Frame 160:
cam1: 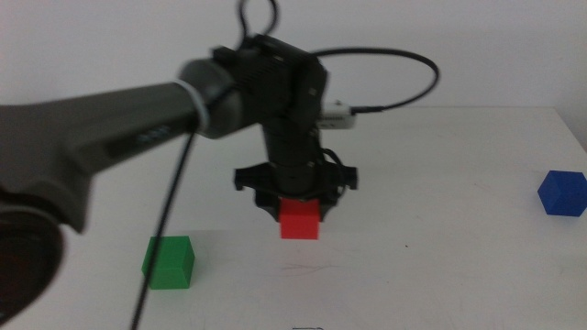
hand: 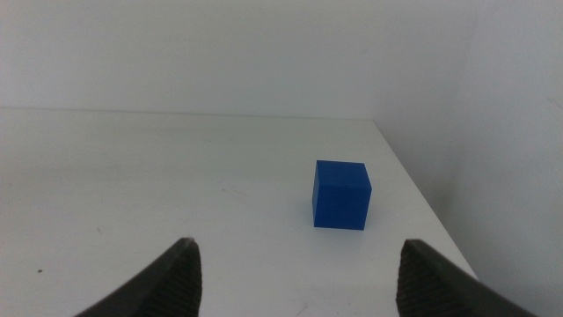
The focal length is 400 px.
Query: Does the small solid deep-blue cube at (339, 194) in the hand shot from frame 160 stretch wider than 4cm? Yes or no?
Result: Yes.
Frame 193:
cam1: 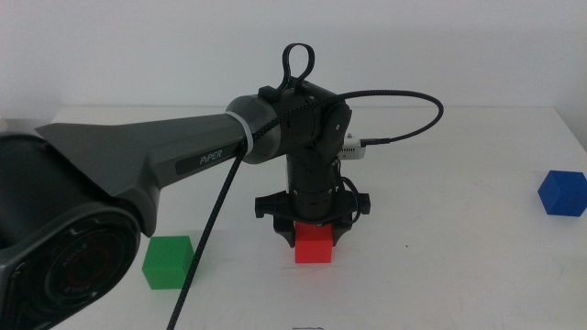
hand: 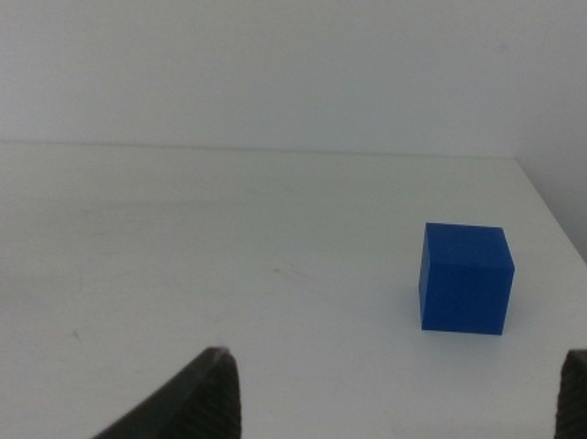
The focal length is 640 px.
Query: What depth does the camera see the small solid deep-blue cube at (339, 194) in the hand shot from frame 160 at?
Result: 37.0cm.
